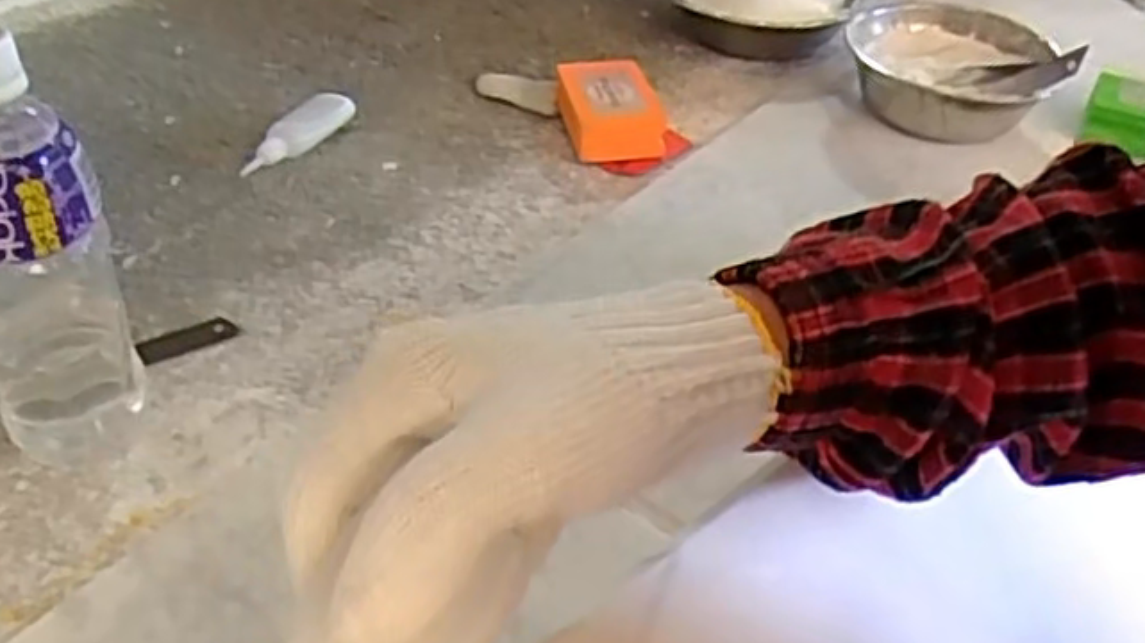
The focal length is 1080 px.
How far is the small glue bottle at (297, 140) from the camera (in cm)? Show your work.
Opposite edges: (239, 174), (353, 100)
True span ≈ 9.2 cm
Span in pixels = sqrt((353 - 239)^2 + (174 - 100)^2) = 136 px
Depth = focal length * true span / span in pixels = 1080 * 9.2 / 136 = 73.1 cm
